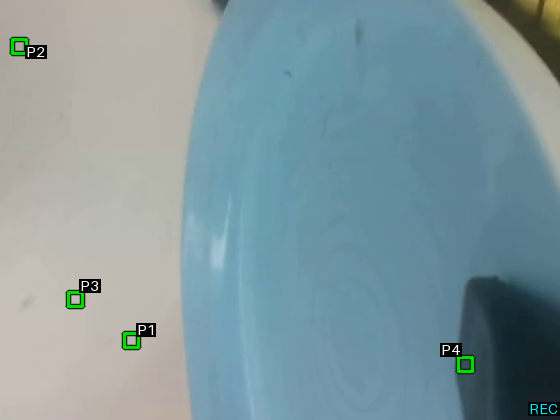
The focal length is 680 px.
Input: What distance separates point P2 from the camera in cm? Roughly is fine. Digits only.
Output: 58
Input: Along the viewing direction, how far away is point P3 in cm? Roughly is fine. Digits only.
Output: 48
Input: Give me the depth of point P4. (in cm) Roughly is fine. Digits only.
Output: 11
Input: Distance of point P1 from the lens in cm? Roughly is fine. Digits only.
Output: 46
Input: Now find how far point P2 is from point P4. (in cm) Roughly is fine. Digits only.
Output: 55
